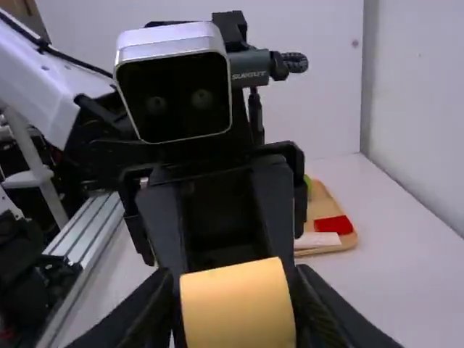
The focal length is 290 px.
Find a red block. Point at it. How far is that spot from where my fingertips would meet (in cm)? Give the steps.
Where the fingertips would meet: pixel (234, 281), depth: about 9.5 cm
Red block: pixel (341, 225), depth: about 53.6 cm
Forward = object depth - fingertip depth = 53.6 - 9.5 = 44.1 cm
Right of the fingertips: about 20.4 cm
Down from the fingertips: about 5.5 cm
Distance = sqrt(forward^2 + right^2 + down^2) = sqrt(44.1^2 + 20.4^2 + 5.5^2) = 48.9 cm
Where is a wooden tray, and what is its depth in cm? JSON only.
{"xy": [322, 206], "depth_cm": 63.3}
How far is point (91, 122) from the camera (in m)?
0.22
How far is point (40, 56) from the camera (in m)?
0.23
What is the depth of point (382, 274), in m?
0.45
